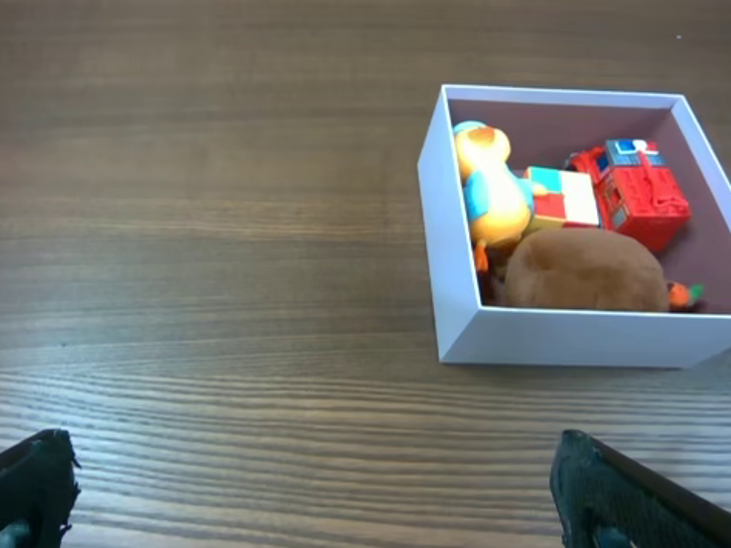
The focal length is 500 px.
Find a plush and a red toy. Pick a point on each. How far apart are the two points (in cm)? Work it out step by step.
Plush: pixel (577, 268), depth ≈ 32.2 cm
Red toy: pixel (645, 213), depth ≈ 35.5 cm
Offset in the image plane ≈ 7.8 cm
Depth offset = 35.5 - 32.2 = 3.3 cm
Straight-line distance = √(offset in the image plane² + depth offset²) = √(7.8² + 3.3²) = 8.5 cm
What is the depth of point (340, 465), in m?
0.332
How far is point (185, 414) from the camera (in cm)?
34.5
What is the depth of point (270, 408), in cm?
34.9
